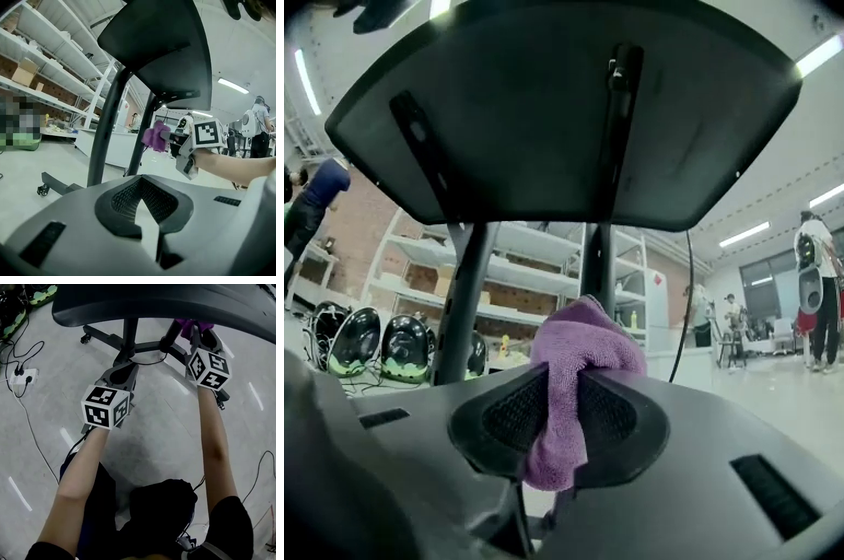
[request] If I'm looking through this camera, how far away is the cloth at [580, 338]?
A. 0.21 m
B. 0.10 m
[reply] B.
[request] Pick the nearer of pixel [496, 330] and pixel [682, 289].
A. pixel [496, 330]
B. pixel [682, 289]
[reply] A.
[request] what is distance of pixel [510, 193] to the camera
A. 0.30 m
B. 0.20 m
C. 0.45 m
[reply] B.
